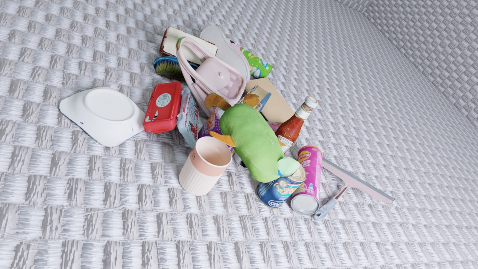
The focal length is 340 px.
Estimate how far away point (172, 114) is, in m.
0.80
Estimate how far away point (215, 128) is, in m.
0.81
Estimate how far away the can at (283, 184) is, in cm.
81.1
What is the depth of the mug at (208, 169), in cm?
74.4
